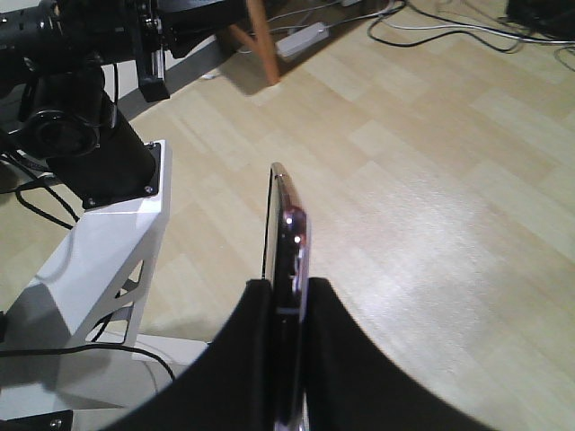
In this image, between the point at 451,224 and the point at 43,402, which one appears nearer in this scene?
the point at 43,402

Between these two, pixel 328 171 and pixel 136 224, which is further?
pixel 328 171

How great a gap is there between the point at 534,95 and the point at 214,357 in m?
1.65

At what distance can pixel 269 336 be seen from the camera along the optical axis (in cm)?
9.0

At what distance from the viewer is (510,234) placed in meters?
1.23

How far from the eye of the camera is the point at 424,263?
1222 millimetres

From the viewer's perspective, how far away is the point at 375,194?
1.37 metres

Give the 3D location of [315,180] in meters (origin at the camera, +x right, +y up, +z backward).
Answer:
(0.087, 0.071, -1.436)

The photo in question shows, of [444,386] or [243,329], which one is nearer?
[243,329]

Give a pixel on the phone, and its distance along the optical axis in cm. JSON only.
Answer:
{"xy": [285, 224], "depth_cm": 11.1}

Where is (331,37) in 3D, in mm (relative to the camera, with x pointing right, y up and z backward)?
(173, 665, -1804)

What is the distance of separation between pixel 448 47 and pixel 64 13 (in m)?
1.57

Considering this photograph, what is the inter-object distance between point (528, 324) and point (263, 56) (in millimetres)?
1185

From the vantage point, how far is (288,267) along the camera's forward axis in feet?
0.34

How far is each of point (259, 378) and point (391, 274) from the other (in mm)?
1197

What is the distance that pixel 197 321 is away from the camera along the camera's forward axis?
124.4 cm

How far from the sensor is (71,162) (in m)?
0.42

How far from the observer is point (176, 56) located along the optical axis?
39.0cm
